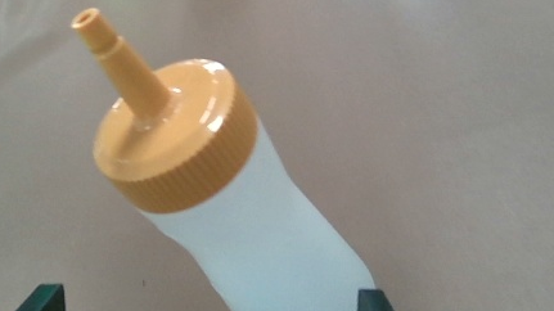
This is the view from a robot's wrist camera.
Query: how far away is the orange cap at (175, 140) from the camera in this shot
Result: about 5.6 in
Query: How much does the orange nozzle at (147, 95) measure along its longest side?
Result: about 1.4 in
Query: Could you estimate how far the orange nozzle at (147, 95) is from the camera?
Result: about 5.9 in
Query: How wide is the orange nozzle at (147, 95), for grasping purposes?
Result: about 0.4 in
